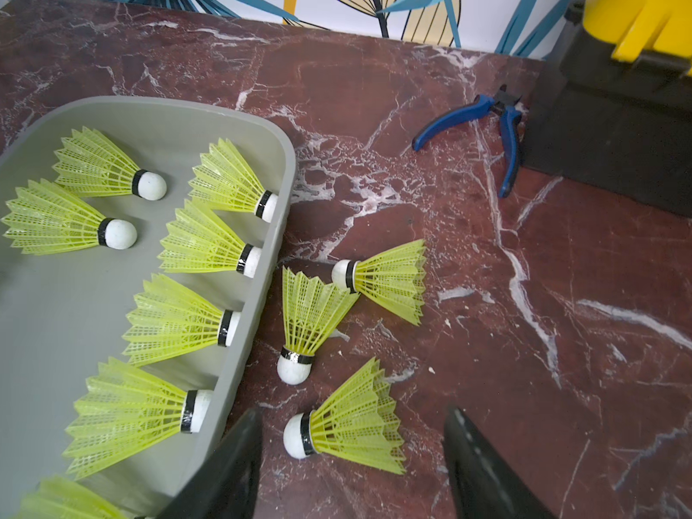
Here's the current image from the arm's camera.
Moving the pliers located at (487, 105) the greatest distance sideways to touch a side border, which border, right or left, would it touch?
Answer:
Left.
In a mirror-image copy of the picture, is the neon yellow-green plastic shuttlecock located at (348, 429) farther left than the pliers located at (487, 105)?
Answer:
No.
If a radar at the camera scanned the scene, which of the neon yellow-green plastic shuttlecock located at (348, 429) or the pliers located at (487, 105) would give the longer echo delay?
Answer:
The pliers.
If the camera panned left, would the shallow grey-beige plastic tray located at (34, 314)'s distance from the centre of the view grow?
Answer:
No.
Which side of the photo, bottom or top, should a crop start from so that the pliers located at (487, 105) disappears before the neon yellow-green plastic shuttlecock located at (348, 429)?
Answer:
Top.
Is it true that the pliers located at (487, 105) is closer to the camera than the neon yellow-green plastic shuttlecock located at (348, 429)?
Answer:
No.
